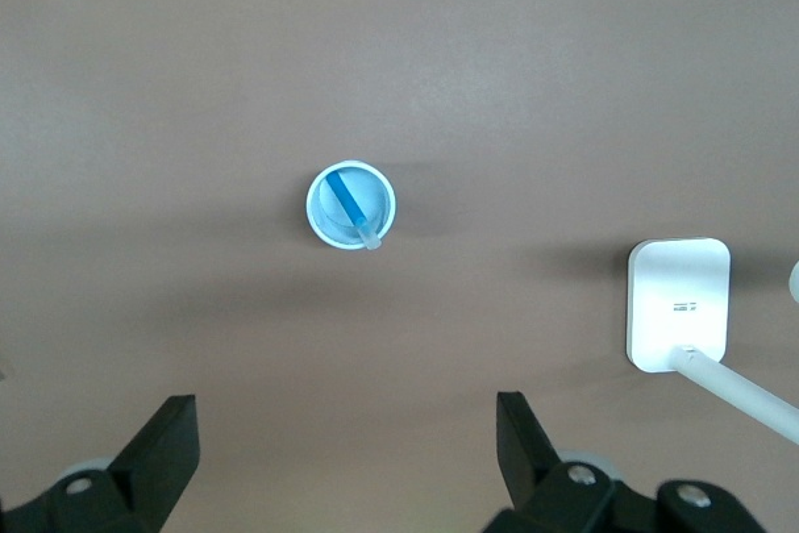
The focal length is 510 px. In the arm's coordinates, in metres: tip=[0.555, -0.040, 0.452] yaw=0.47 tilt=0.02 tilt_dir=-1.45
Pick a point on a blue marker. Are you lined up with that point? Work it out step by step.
Blue marker: pixel (367, 233)
Spot straight below the gripper: (369, 229)
Offset right in the image ~ -0.002 m
Offset up in the image ~ -0.004 m
Image right, in the arm's axes = (cos(yaw), sin(yaw)) = (cos(0.47), sin(0.47)) = (0.892, 0.453)
Image up, in the arm's axes = (-sin(yaw), cos(yaw)) = (-0.453, 0.892)
Move = offset right * image right + offset up * image up = -0.002 * (0.892, 0.453) + (-0.004) * (-0.453, 0.892) = (0.000, -0.004) m
Target = tip + move = (0.555, -0.040) + (0.000, -0.004) = (0.555, -0.044) m
Length of the move = sqrt(0.000**2 + (-0.004)**2) = 0.004 m
Lined up (within 0.02 m)? 0.004 < 0.02, so yes
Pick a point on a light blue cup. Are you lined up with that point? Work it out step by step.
Light blue cup: pixel (323, 223)
Spot straight below the gripper: (369, 229)
Offset right in the image ~ -0.051 m
Offset up in the image ~ 0.001 m
Image right, in the arm's axes = (cos(yaw), sin(yaw)) = (cos(0.47), sin(0.47)) = (0.892, 0.453)
Image up, in the arm's axes = (-sin(yaw), cos(yaw)) = (-0.453, 0.892)
Move = offset right * image right + offset up * image up = -0.051 * (0.892, 0.453) + 0.001 * (-0.453, 0.892) = (-0.046, -0.022) m
Target = tip + move = (0.555, -0.040) + (-0.046, -0.022) = (0.509, -0.062) m
Length of the move = sqrt((-0.046)**2 + (-0.022)**2) = 0.051 m
Lined up (within 0.02 m)? 0.051 >= 0.02, so no
